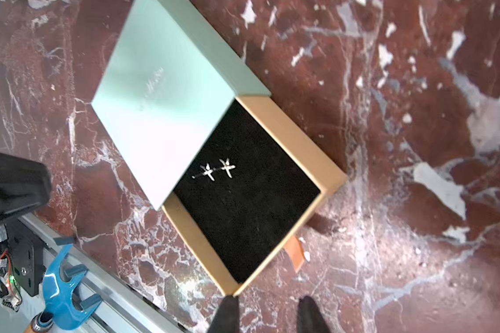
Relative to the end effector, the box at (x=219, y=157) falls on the left.
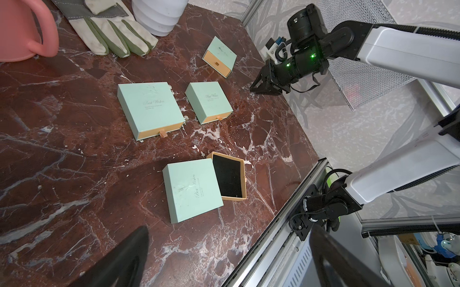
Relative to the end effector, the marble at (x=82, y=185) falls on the left.
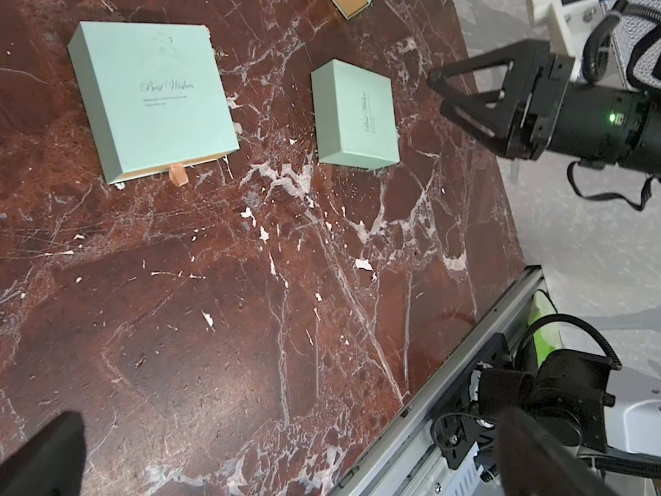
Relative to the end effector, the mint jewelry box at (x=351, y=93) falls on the right.
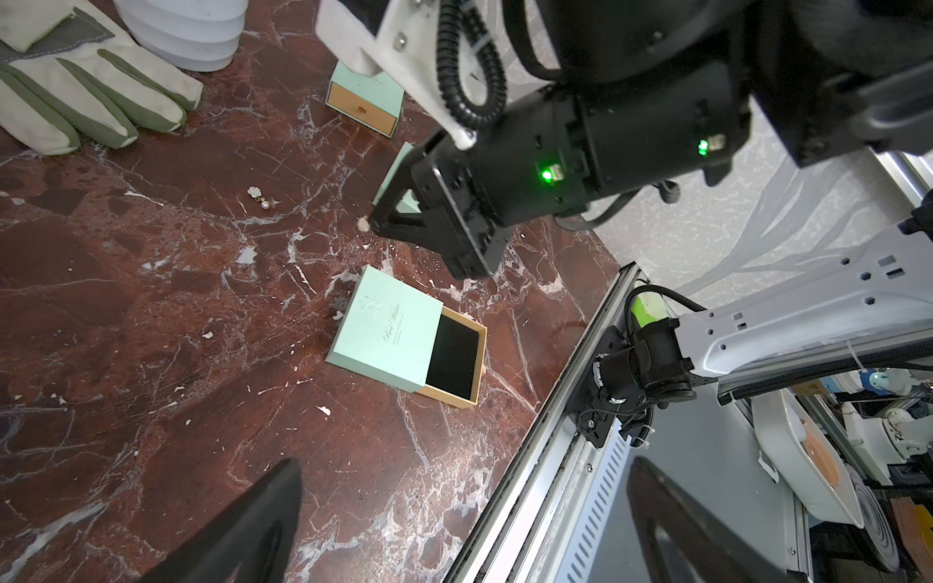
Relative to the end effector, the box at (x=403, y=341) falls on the left.
